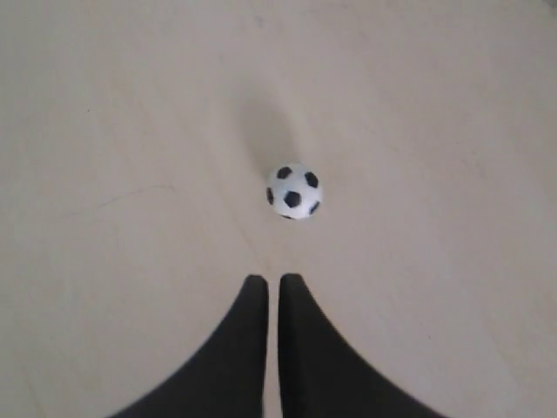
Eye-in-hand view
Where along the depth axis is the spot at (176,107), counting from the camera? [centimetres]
29.8 centimetres
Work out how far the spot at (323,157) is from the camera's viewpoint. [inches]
11.3 inches
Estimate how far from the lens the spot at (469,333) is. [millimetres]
260 millimetres
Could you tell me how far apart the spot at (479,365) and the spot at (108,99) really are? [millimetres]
292 millimetres
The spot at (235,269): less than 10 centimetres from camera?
no
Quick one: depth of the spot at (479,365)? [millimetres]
256 millimetres
